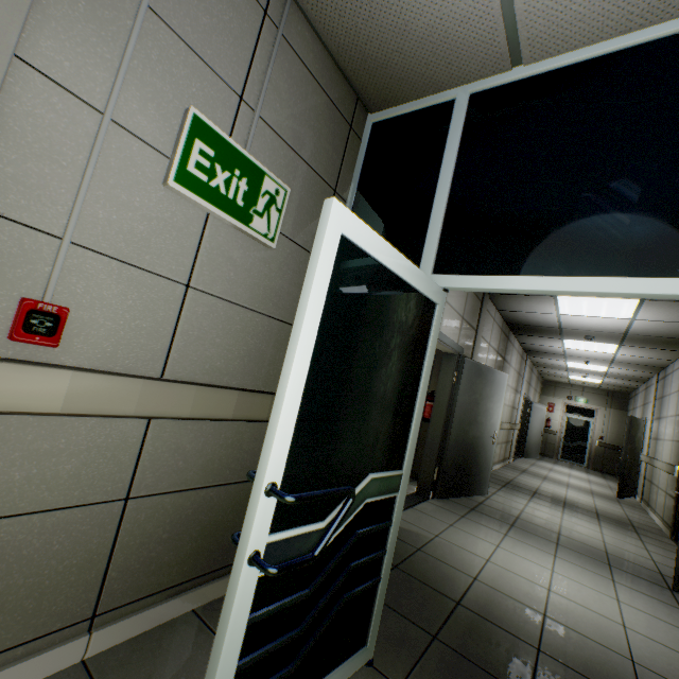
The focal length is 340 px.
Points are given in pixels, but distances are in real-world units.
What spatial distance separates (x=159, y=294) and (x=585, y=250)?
1.93m

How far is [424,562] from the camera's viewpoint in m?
2.89

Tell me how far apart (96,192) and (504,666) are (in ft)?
10.1

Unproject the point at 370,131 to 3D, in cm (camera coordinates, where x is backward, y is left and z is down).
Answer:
(-250, -23, -154)

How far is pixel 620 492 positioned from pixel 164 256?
10954 millimetres

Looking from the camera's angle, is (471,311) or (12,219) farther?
(471,311)

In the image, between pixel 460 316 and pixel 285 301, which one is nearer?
pixel 285 301

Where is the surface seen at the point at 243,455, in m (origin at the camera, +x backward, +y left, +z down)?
(-1.97, 0.56, 0.68)

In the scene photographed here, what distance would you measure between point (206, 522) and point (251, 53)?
2.43m

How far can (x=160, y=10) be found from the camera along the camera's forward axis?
1352 mm

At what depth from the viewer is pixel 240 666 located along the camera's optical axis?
1.11 metres

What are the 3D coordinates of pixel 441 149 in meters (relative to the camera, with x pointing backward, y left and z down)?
(-2.12, -0.64, -1.19)

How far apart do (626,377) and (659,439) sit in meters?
3.28

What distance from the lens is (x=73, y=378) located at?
1.23 m

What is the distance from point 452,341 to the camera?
15.1 ft

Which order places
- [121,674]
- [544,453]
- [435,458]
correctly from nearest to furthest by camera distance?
1. [121,674]
2. [435,458]
3. [544,453]

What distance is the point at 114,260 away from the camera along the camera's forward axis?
133 centimetres

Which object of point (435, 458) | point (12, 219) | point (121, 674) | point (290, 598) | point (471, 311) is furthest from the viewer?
point (471, 311)

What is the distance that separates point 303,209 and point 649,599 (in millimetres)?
4642

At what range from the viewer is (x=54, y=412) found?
3.92 feet

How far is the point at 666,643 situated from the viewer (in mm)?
2527

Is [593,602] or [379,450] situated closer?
[379,450]

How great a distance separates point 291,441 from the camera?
46.8 inches
